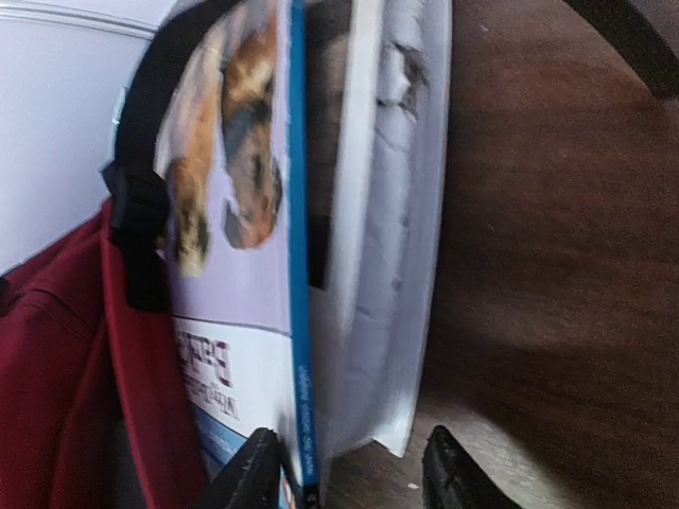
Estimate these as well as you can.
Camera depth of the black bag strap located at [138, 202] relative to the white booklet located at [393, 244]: farther.
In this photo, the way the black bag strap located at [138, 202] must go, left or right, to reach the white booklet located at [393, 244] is right.
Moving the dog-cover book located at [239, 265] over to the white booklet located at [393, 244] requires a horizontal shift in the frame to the right.
